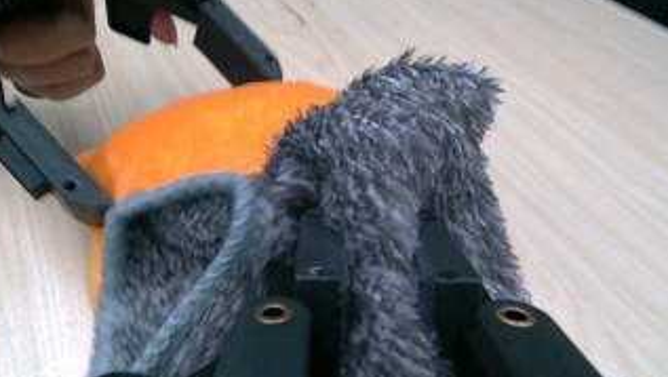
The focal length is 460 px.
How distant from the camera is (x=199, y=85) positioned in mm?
327

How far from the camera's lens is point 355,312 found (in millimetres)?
74

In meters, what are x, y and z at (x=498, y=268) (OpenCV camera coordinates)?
(0.035, 0.017, 0.097)

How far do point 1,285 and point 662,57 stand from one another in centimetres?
52.8

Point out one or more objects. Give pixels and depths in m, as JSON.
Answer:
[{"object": "grey furry cloth", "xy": [403, 152], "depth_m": 0.087}]

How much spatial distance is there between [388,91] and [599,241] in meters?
0.23

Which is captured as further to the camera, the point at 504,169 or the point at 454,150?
the point at 504,169

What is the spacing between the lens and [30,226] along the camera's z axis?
229 millimetres

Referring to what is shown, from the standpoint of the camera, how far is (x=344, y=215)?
0.08 meters

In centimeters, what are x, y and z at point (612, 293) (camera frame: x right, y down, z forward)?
(14.3, 5.4, 23.6)

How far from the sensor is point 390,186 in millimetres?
84

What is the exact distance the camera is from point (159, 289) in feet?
0.33

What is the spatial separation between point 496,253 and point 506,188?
7.90 inches

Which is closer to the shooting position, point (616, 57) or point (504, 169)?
point (504, 169)

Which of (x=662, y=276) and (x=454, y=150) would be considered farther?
(x=662, y=276)

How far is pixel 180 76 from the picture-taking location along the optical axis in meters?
0.33

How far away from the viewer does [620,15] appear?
47.9 centimetres

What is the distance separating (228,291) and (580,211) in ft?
0.84
